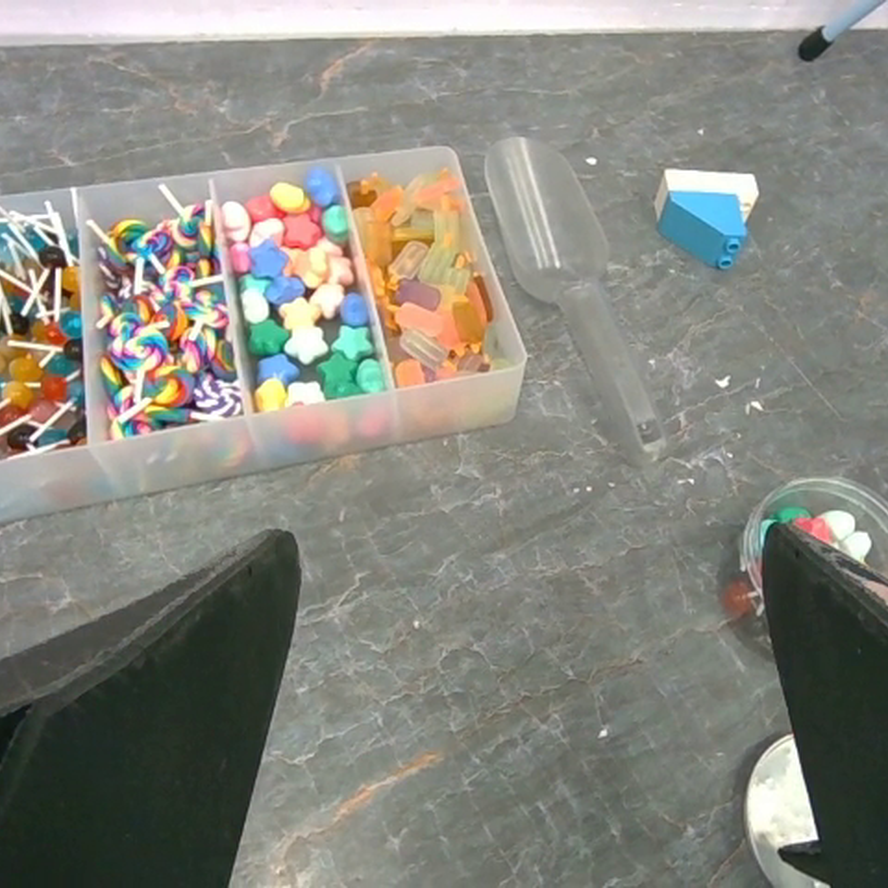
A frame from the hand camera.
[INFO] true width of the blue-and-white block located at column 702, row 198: 0.06 m
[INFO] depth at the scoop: 0.51 m
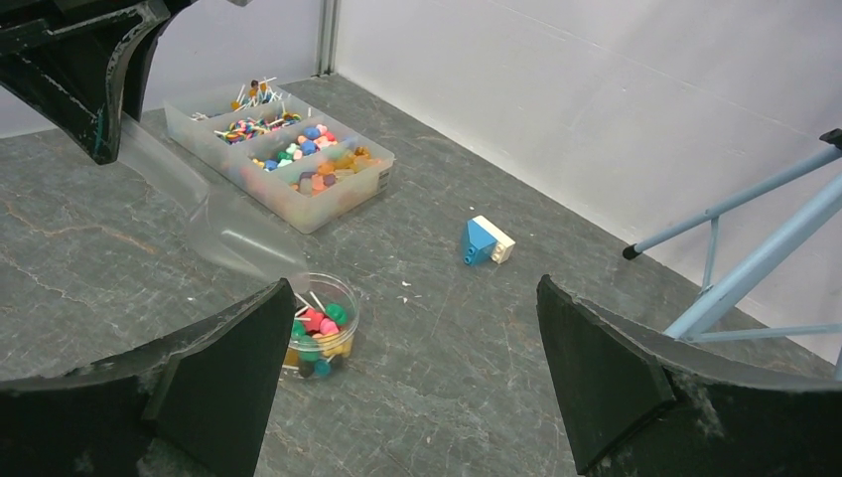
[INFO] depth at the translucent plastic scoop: 0.32 m
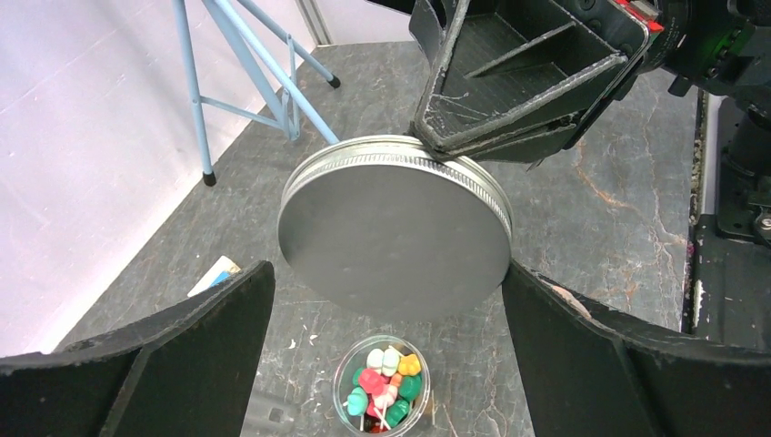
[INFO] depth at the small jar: 0.37 m
